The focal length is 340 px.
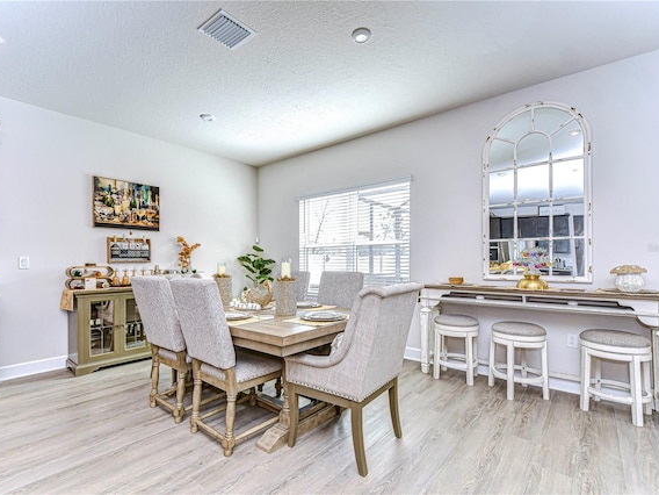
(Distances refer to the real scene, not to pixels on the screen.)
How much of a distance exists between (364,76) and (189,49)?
1413 mm

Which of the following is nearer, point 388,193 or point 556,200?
point 556,200

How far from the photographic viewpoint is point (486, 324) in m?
3.40

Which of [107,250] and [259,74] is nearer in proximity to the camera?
[259,74]

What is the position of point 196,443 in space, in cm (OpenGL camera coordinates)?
(-84, -123, -210)

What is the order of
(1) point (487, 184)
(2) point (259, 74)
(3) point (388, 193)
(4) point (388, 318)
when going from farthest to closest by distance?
(3) point (388, 193)
(1) point (487, 184)
(2) point (259, 74)
(4) point (388, 318)

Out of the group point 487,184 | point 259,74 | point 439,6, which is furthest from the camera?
point 487,184

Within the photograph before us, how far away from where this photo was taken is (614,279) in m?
2.78

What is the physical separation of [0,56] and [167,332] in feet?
8.22

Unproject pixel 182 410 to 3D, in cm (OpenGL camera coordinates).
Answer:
(-104, -115, -235)

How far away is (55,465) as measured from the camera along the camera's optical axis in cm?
185

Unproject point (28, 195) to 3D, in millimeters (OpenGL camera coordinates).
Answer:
(-3069, 527, -3332)

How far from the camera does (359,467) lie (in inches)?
70.5

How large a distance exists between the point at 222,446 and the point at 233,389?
398 mm

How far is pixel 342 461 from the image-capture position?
193 cm

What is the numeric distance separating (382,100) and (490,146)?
1165 mm

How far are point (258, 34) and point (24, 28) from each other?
156 cm

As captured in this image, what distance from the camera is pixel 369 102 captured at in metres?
3.41

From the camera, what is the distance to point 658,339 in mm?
2414

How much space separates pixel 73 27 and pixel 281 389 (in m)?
3.05

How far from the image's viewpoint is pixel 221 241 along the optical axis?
509cm

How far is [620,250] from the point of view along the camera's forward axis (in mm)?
2788
